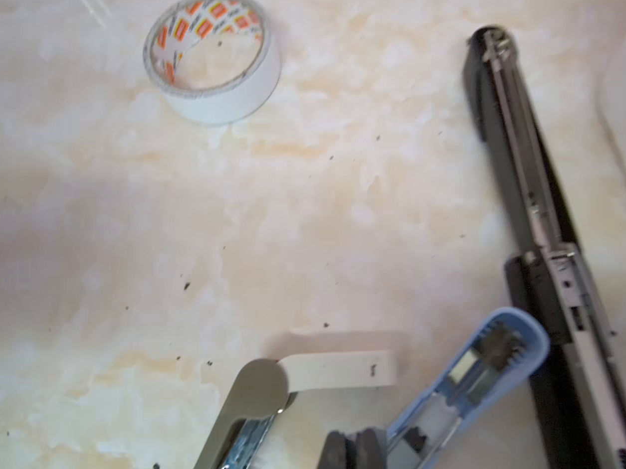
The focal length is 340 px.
Q1. Could you tell me how far apart point <318, 259> and point <71, 29> really are?
A1. 28.8 cm

Q2. Could you tell me how far apart point <428, 246> and point <60, 92> really are?
A2. 30.0 cm

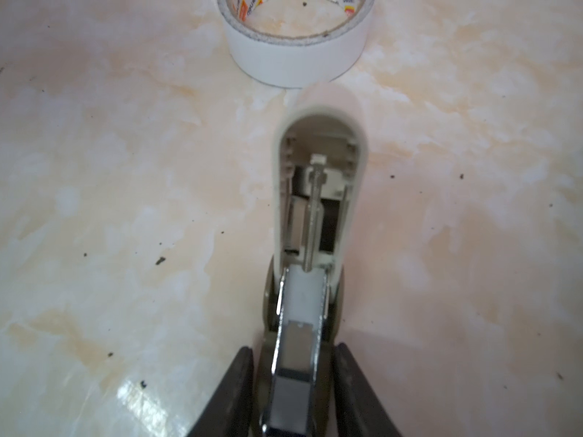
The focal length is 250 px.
Q3. Could you tell me how far apart point <566, 85> and point <21, 95> really are?
A3. 32.5 cm

Q4. Could you tell me how far apart point <452, 261> and point <501, 72> really are?
A4. 11.5 cm

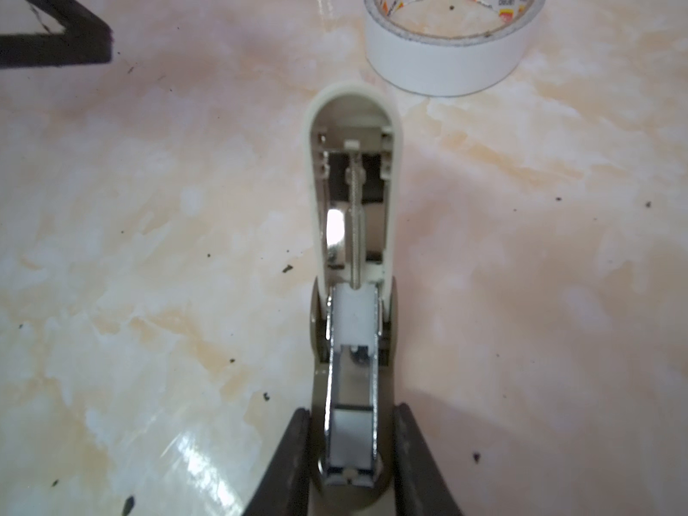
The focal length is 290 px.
Q5. Could you tell me how far apart point <640, 89> and point <577, 187> really are?
A5. 6.6 cm

Q6. Could you tell me how far apart point <614, 357> and point <630, 337> really are?
A6. 0.9 cm

